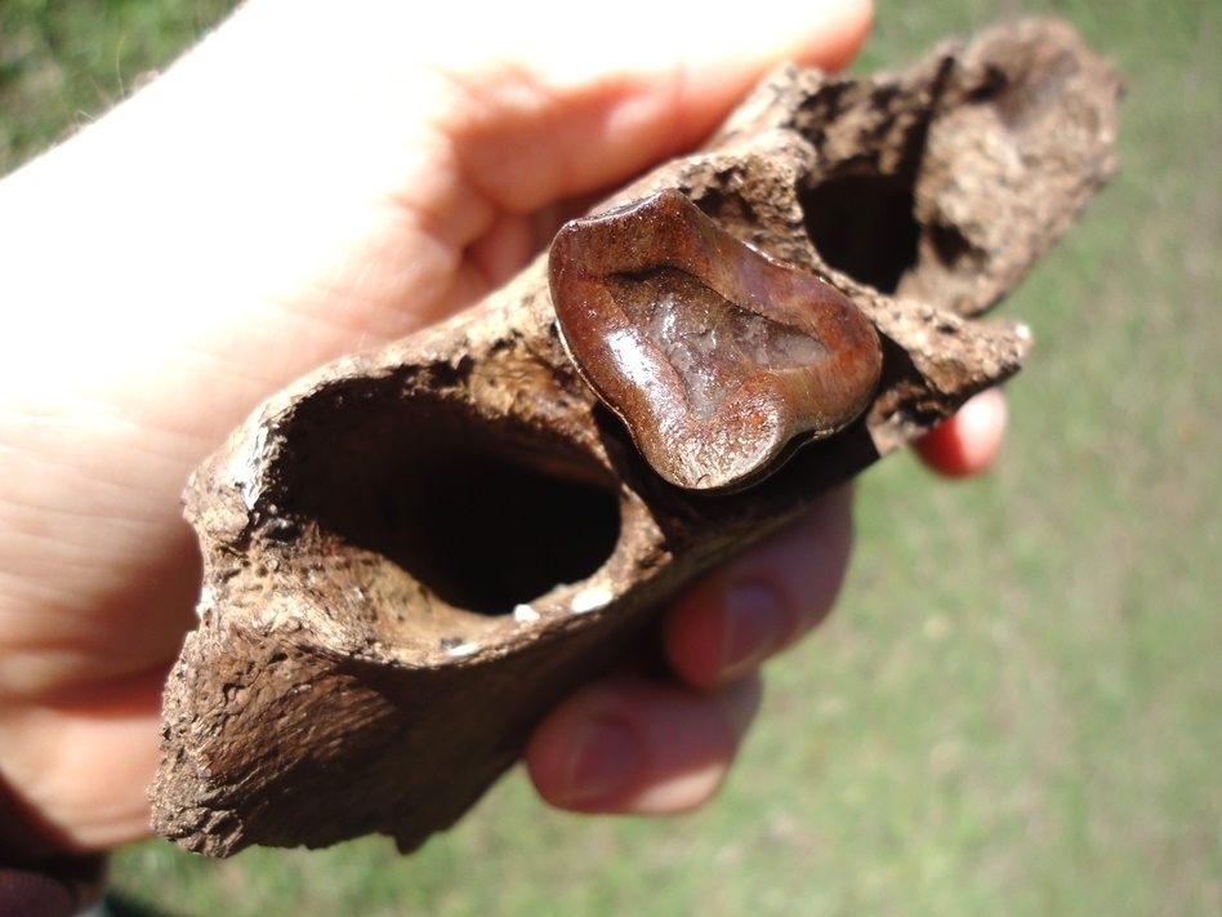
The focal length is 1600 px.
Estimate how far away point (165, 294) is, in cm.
19.2
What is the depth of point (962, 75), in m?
0.21
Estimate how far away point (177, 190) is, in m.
0.20
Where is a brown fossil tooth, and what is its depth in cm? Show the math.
Location: (707, 342)
Endpoints: (552, 244), (846, 424)
Apparent size = sqrt((846 - 552)^2 + (424 - 244)^2) = 345 px
Real size: about 3.3 cm
Distance = focal length * real size / apparent size = 1600 * 3.3 / 345 = 15.3 cm
